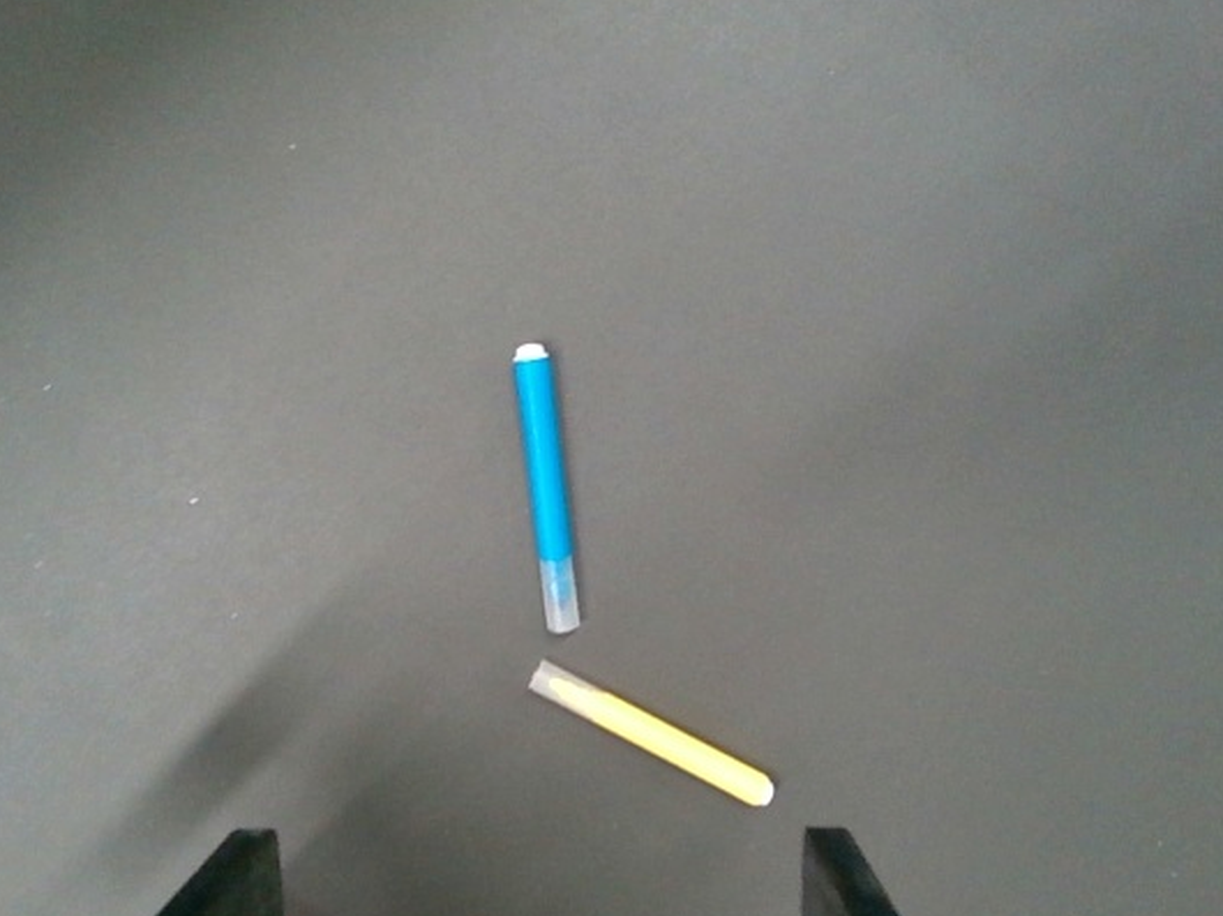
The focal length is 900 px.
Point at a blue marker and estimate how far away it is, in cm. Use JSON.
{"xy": [534, 363], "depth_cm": 39.6}
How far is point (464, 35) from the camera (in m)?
0.38
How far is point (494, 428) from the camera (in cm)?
41.2
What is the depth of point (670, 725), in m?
0.44
